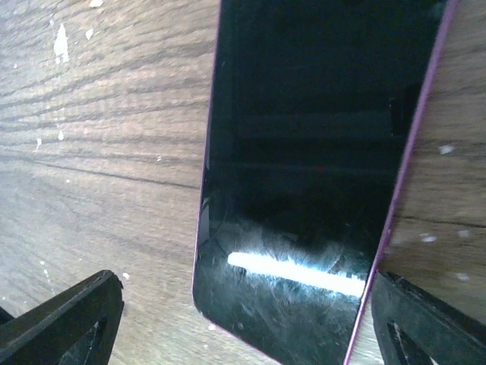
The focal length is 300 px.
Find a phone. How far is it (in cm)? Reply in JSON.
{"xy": [321, 83], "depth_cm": 9.2}
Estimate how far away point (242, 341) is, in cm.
12.8
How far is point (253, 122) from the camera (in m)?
0.107
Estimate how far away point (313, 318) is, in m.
0.108
